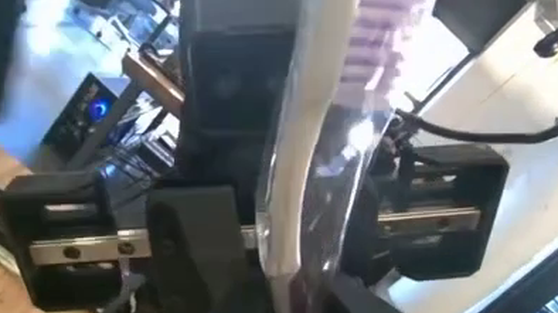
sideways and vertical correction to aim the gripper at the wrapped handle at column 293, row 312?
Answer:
left: 0.2 centimeters and down: 0.0 centimeters
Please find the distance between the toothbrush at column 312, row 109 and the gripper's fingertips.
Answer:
~4.5 centimeters
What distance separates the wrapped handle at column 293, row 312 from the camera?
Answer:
~9.7 centimeters
